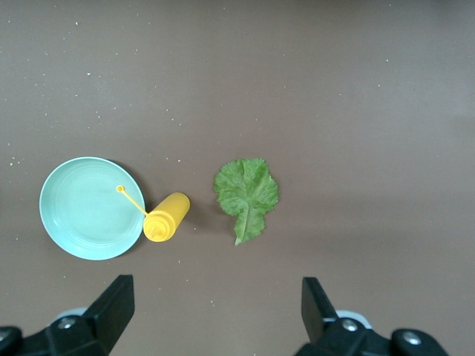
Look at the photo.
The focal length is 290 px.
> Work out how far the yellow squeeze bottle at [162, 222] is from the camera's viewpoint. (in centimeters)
40.6 centimeters
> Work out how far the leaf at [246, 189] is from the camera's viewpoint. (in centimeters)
54.0 centimeters
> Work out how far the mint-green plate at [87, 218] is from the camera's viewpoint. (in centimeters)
55.4 centimeters
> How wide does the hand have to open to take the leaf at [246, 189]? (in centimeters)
11.0 centimeters
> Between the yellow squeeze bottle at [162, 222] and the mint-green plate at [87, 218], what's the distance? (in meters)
0.237 meters
